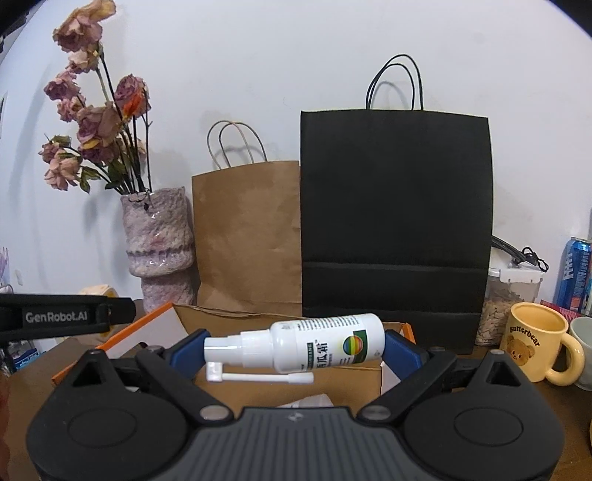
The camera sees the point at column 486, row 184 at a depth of 0.27 m.
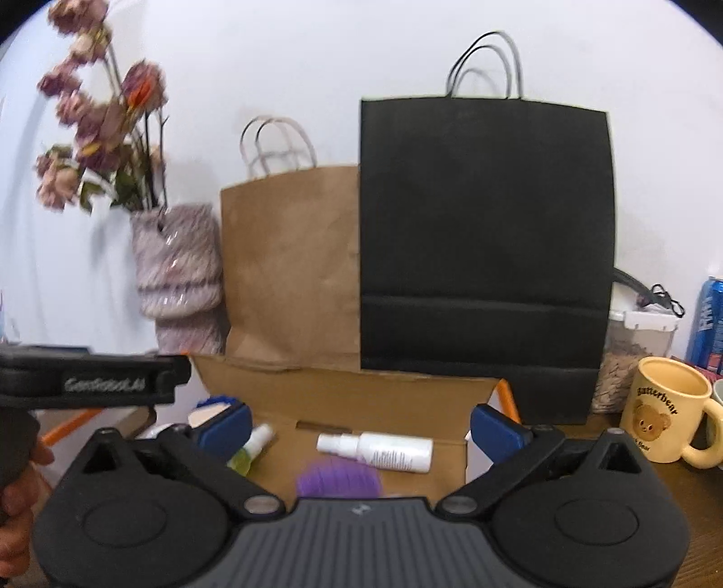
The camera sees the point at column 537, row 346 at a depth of 0.30 m.
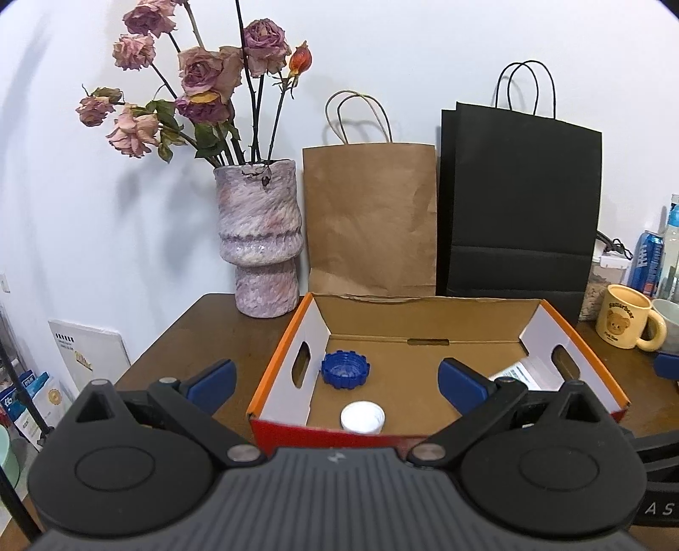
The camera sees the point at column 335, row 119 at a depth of 0.47 m.
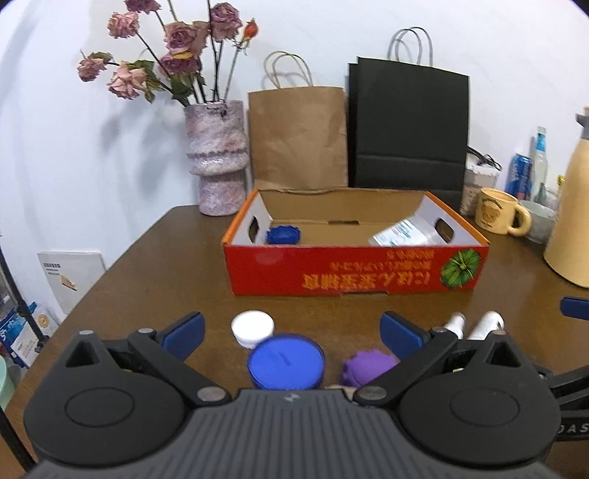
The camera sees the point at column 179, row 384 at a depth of 0.06 m.
